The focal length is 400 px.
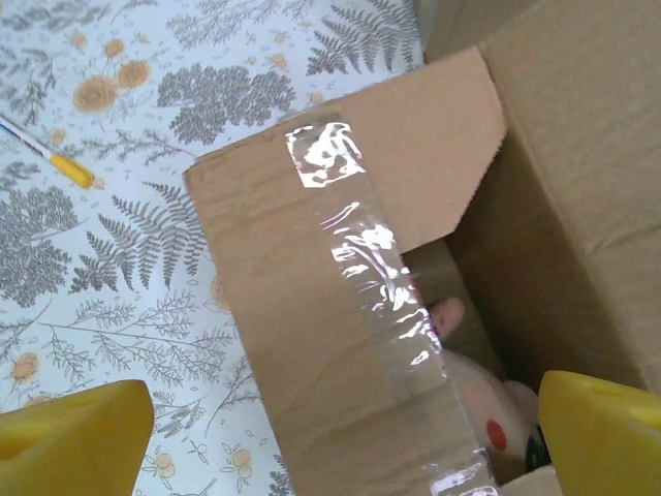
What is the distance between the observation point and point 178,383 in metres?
0.314

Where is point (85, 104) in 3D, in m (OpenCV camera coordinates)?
(-0.239, -0.138, 0.382)

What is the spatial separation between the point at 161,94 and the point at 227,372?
0.269 m

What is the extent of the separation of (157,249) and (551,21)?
0.315 metres

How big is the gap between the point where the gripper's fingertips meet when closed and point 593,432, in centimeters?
5.0

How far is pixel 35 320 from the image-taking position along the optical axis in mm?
326

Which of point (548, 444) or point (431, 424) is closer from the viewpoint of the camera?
point (548, 444)

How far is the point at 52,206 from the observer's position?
353 millimetres

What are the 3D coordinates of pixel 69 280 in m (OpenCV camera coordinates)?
(-0.223, 0.027, 0.336)

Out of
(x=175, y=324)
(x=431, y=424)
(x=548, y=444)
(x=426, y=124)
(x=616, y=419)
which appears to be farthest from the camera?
(x=175, y=324)

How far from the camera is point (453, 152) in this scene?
17.4cm

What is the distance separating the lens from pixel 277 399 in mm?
149

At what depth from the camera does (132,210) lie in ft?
1.159

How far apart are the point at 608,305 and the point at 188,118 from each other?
36.2 centimetres

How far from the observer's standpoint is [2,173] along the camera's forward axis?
0.362 meters

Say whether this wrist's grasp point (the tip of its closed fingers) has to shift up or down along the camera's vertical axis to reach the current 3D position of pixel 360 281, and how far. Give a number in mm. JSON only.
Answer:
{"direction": "up", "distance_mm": 22}

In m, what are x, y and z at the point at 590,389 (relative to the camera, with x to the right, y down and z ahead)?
(0.051, 0.028, 0.079)

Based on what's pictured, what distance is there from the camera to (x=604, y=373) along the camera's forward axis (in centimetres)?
17.1

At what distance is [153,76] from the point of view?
391 mm

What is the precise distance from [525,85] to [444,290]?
0.642 ft

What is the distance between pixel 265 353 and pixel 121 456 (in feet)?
0.234

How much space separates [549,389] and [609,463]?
0.065ft

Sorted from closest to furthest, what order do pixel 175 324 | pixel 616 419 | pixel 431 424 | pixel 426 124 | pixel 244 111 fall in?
1. pixel 616 419
2. pixel 431 424
3. pixel 426 124
4. pixel 175 324
5. pixel 244 111

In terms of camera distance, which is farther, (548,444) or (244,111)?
(244,111)

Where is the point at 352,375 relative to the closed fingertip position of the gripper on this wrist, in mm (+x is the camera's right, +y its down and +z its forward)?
(5, 13, 57)

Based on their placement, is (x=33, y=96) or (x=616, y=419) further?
(x=33, y=96)

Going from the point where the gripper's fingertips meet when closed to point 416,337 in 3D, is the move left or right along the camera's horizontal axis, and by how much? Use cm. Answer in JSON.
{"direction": "right", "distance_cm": 3.0}
